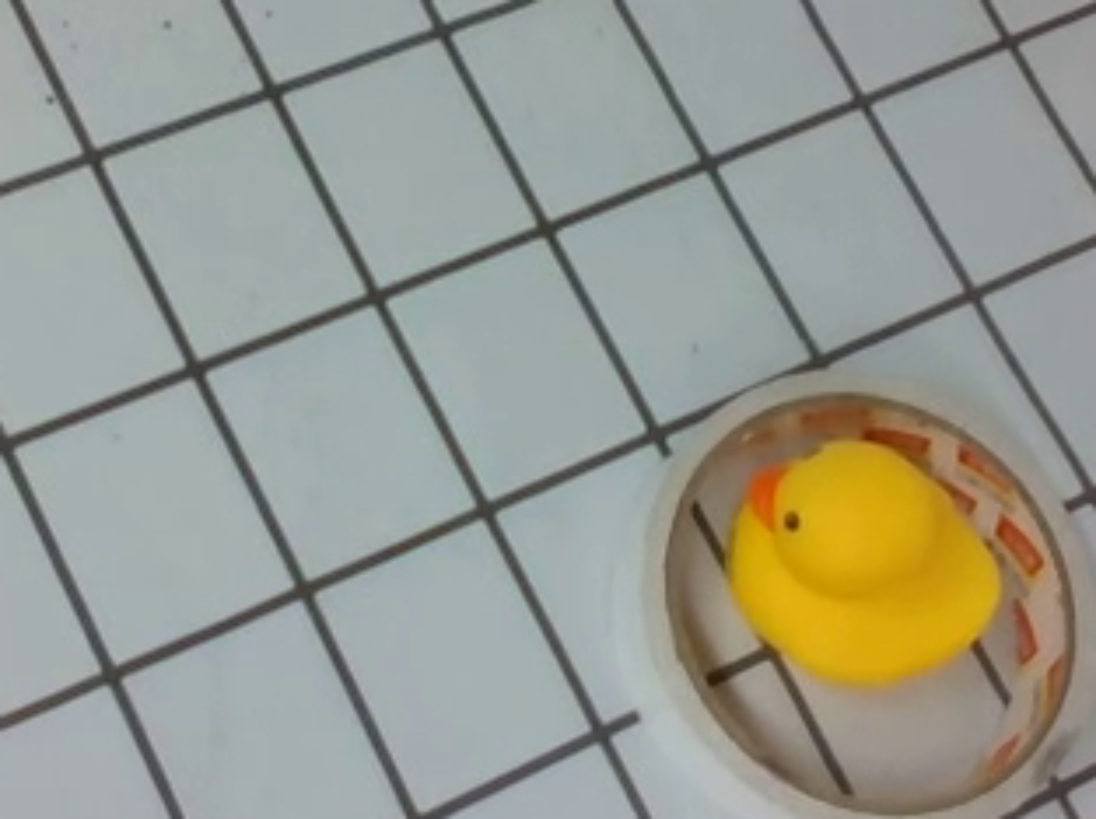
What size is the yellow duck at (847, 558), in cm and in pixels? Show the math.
True span ≈ 4.9 cm
Opposite edges: (762, 473), (948, 658)
Span in the image = sqrt((948 - 762)^2 + (658 - 473)^2) = 262 px
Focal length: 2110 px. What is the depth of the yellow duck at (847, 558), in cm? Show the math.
Depth = focal length * true span / span in the image = 2110 * 4.9 / 262 = 39.5 cm
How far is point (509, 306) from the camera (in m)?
0.43
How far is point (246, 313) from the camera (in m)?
0.42
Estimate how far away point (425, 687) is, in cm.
40.1
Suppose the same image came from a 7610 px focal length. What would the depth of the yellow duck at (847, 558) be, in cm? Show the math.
Depth = focal length * true span / span in the image = 7610 * 4.9 / 262 = 142.3 cm
